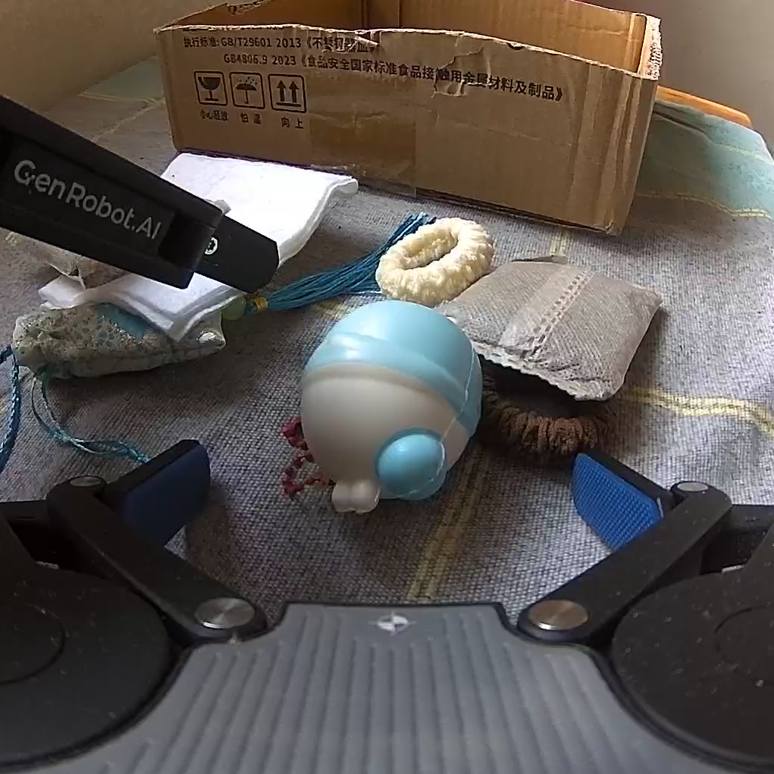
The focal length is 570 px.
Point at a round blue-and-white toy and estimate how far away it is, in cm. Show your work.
Position in the image: (393, 382)
Opposite edges: (369, 304), (414, 499)
Size in pixels = sqrt((414 - 369)^2 + (499 - 304)^2) = 200 px
Physical size ≈ 4.8 cm
Depth = focal length * physical size / size in pixels = 570 * 4.8 / 200 = 13.7 cm
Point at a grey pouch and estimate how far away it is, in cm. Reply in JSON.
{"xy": [561, 324], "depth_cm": 16.1}
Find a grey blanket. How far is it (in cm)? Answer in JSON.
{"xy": [746, 389], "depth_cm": 16.7}
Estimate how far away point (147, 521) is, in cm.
10.4
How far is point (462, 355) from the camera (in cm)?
13.6
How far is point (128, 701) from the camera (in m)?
0.043
